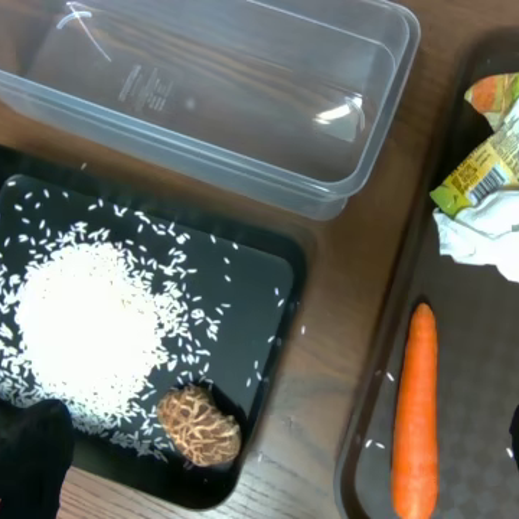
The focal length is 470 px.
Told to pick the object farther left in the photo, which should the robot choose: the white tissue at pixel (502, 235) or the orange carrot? the orange carrot
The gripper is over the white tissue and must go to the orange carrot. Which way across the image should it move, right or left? left
